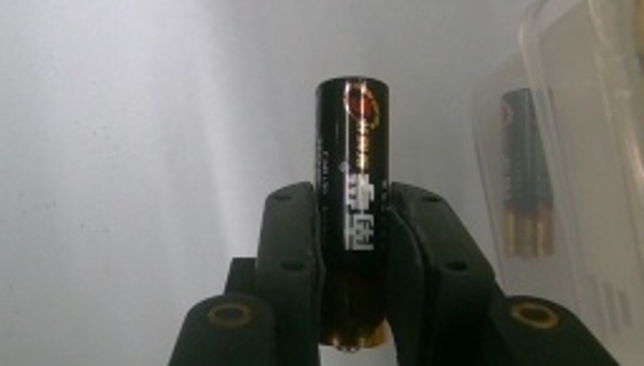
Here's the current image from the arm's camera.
* **the spot at pixel [559, 336]–the spot at pixel [79, 256] distance (inches):** 6
* **distance between the spot at pixel [193, 175] and the black battery at pixel [352, 162] (inches):** 4
* **viewer distance to the black battery at pixel [352, 162] (inches):** 4
* **sensor-to-spot at pixel [559, 336] distance (inches):** 3
* **estimated 3D distance, the spot at pixel [344, 246] to the spot at pixel [450, 26] (inches):** 5
* **the spot at pixel [59, 175] observed depth (inches):** 7
